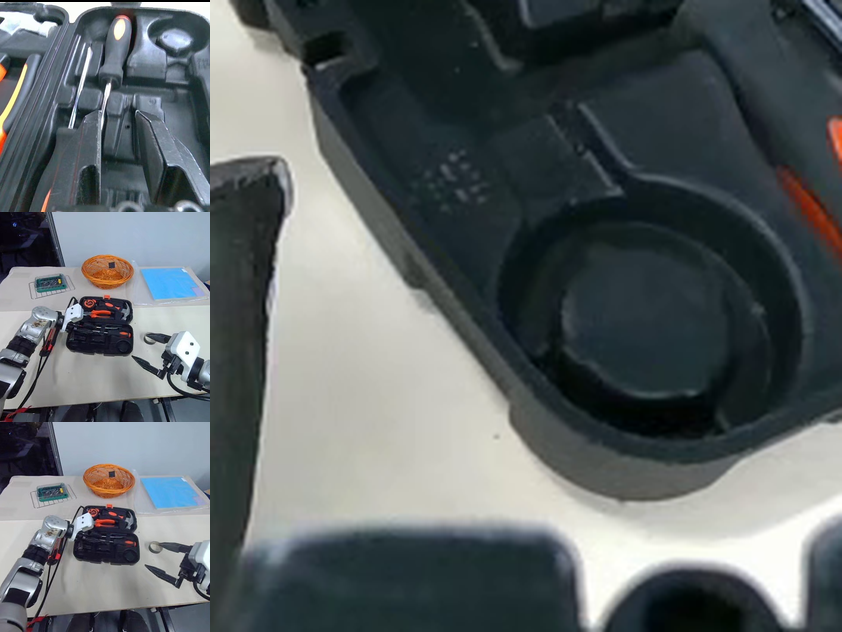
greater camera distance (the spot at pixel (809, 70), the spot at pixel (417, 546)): the spot at pixel (809, 70)
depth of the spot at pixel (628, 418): 22.6 centimetres
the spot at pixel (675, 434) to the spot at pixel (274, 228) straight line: 12.6 centimetres
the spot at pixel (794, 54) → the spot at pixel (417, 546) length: 21.8 centimetres
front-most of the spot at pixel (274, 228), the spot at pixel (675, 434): the spot at pixel (274, 228)
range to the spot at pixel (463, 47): 26.0 centimetres
